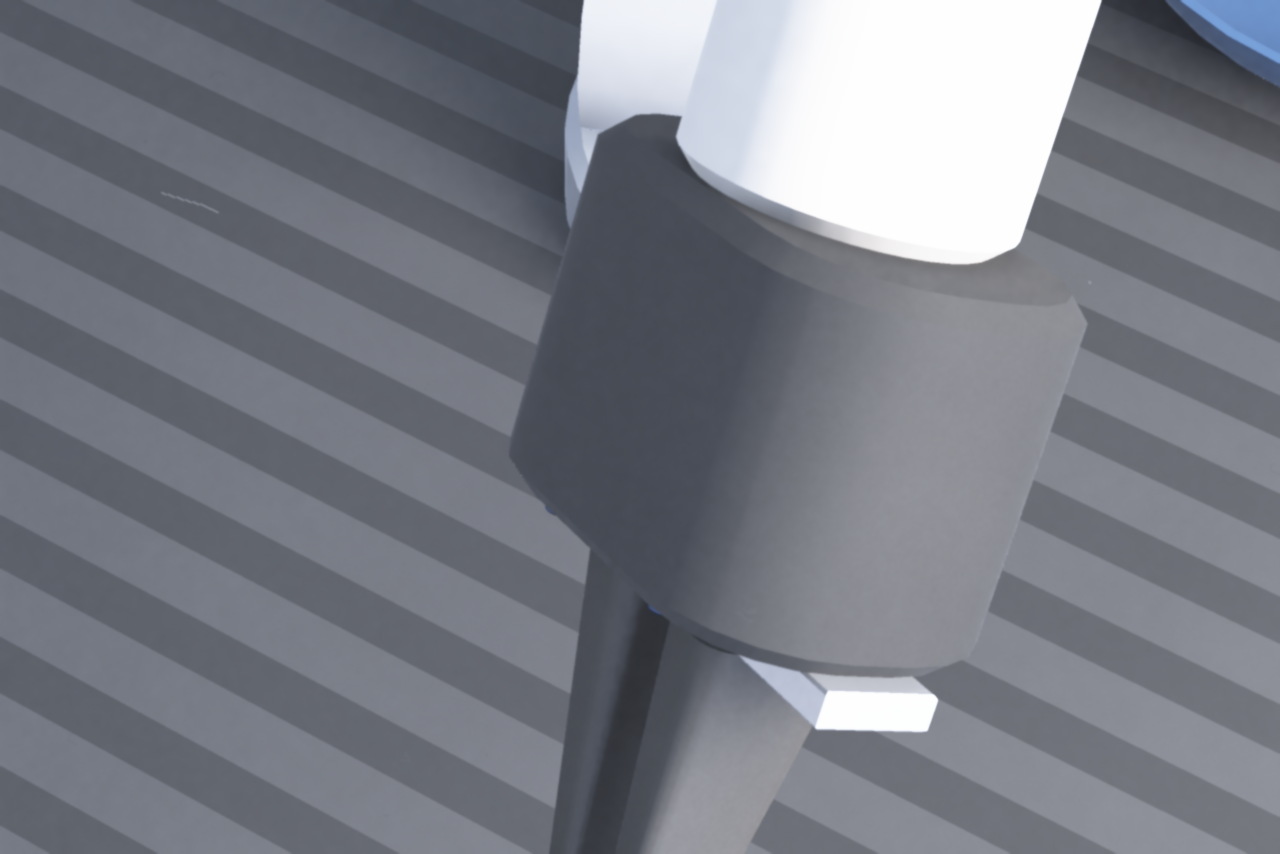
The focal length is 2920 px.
[request] Need depth of the spot at (x=810, y=603) from the camera.
[reply] 40.9 cm.
[request] Need depth of the spot at (x=1186, y=17) from the camera.
[reply] 80.4 cm.
[request] Need depth of the spot at (x=1000, y=18) from the camera.
[reply] 40.0 cm.
[request] Need depth of the spot at (x=580, y=65) from the camera.
[reply] 71.5 cm.
